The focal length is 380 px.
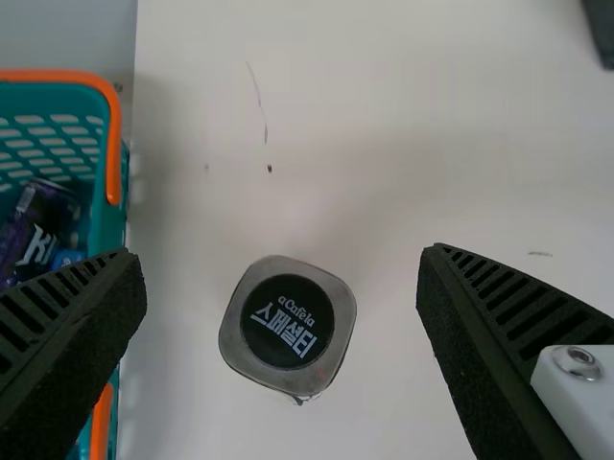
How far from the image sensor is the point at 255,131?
35.5cm

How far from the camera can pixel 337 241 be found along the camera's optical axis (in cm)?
33.0

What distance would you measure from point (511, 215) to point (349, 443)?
0.244m

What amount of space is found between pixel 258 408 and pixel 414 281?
6.52 inches

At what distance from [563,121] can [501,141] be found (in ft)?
0.240

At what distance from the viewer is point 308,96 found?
368 millimetres

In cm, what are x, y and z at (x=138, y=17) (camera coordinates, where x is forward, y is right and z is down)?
(38.4, -17.5, -21.4)

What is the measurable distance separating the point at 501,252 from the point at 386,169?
0.128 metres

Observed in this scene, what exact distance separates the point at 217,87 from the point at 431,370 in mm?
323

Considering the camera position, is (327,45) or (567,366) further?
(327,45)

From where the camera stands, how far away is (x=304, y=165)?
0.348 metres

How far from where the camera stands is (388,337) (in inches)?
12.24

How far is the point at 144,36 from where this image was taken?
0.378 m

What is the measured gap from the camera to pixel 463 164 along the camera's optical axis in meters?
0.356

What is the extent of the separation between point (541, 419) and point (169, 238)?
0.308m

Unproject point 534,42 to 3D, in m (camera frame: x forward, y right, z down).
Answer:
(0.399, 0.246, -0.196)

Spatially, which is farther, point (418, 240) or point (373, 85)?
point (373, 85)

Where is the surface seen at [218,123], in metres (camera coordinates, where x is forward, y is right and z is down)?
(0.356, -0.084, -0.096)

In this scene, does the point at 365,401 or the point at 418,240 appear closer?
the point at 365,401

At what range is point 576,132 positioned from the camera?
37.2cm

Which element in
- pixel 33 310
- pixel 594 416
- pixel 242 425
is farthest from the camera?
pixel 242 425

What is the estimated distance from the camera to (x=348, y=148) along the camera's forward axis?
0.355 metres

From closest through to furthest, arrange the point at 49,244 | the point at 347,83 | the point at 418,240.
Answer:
the point at 418,240
the point at 347,83
the point at 49,244
